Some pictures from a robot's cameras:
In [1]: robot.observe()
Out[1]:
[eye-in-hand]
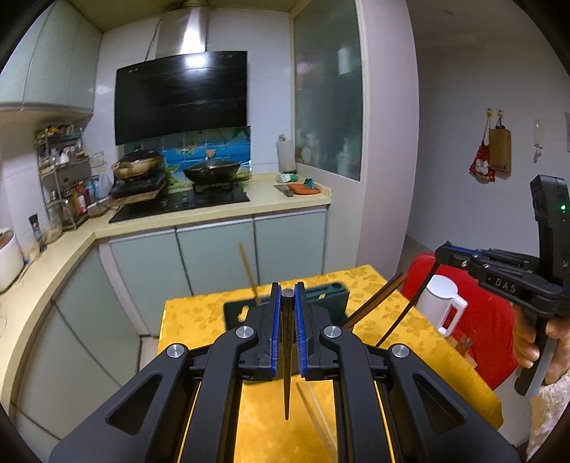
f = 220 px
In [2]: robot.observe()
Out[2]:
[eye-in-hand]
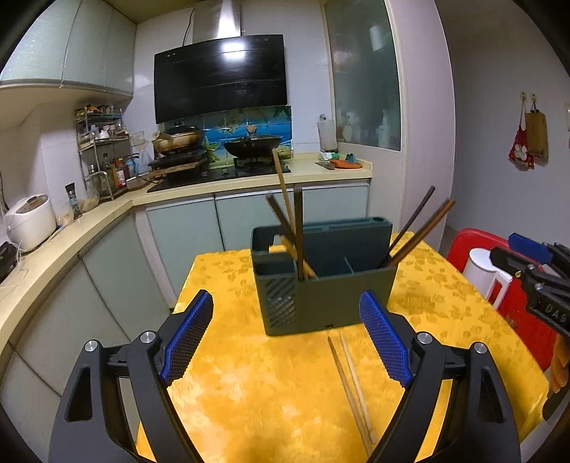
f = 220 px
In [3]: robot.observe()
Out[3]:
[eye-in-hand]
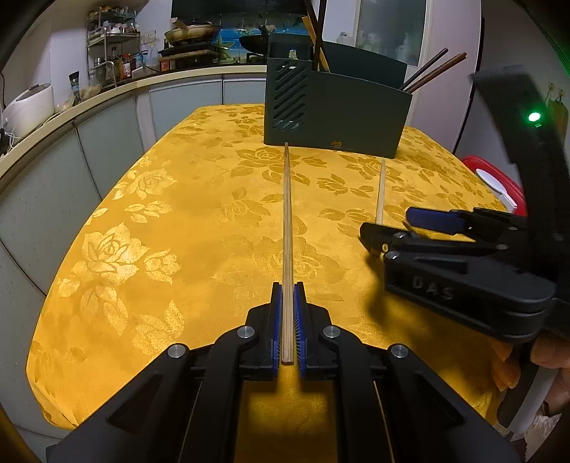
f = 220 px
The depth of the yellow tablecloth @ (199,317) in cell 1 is 508mm.
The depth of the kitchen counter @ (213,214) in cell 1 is 932mm.
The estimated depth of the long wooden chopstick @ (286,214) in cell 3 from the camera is 182mm.
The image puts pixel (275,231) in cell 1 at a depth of 1069mm.
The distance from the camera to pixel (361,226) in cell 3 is 159mm.
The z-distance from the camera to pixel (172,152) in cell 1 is 1221mm.
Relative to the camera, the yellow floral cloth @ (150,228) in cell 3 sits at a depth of 162mm.
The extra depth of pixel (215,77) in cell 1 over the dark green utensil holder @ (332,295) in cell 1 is 647mm.
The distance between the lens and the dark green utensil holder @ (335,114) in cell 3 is 260mm.
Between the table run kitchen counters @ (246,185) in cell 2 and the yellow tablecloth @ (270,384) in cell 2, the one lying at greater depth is the table run kitchen counters.
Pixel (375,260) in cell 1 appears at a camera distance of 1002mm.
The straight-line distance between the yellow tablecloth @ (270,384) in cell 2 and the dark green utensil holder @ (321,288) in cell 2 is 155mm.
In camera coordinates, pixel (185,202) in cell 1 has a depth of 1025mm.
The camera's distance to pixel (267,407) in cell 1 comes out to 305mm.
